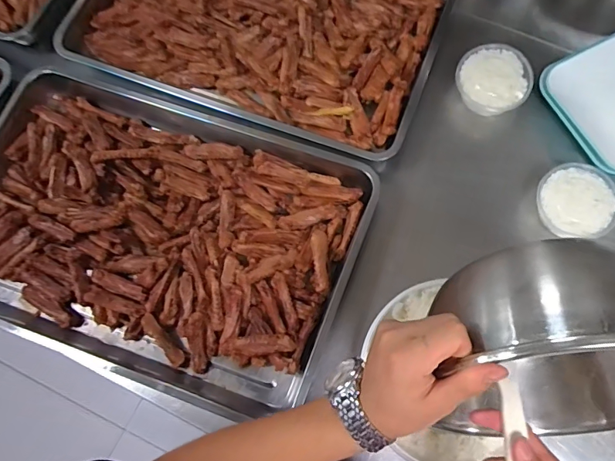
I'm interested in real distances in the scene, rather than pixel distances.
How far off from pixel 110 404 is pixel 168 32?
110.6cm

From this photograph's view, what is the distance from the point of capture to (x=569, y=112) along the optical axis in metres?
0.68

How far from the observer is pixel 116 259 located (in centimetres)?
67.1

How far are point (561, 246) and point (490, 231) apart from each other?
26.4cm

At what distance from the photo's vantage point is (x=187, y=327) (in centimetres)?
62.7

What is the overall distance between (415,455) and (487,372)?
299 mm

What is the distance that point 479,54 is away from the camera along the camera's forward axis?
0.70 m

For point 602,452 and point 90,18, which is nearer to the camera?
point 602,452

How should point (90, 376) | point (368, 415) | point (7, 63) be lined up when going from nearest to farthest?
1. point (368, 415)
2. point (7, 63)
3. point (90, 376)

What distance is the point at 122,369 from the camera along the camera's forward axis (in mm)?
636

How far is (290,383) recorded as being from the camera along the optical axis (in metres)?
0.60

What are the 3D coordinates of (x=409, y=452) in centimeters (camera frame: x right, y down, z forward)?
(12.7, 27.6, 50.9)

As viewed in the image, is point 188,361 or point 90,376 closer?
point 188,361

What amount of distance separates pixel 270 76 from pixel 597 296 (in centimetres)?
58.6

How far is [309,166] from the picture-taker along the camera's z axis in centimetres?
68.4

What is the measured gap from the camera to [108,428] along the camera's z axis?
1.39 metres

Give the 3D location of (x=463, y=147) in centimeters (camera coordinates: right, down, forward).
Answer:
(26.4, -13.7, 72.7)

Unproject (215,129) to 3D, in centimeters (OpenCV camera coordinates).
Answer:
(-14.9, -16.5, 76.6)

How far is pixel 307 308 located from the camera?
0.61m

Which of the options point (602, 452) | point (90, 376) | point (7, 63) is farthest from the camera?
point (90, 376)

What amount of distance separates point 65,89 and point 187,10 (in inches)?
9.69

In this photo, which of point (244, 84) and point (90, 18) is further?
point (90, 18)

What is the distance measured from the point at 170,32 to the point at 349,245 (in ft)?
1.63
